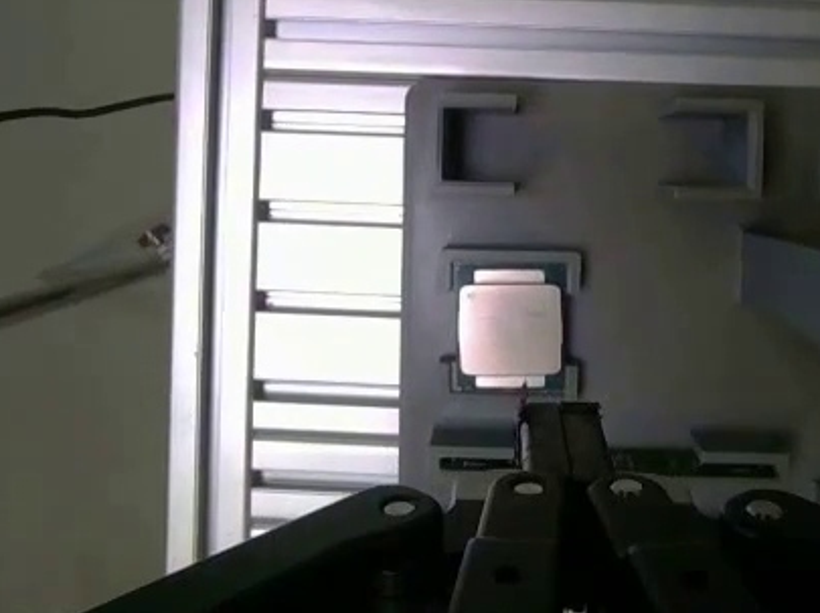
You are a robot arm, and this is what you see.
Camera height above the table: 34.7 cm
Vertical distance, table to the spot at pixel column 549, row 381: 1.8 cm
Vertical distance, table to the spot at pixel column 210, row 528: 0.0 cm
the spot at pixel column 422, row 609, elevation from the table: 24.1 cm
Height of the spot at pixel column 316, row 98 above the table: 0.0 cm
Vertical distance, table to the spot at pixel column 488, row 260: 1.8 cm
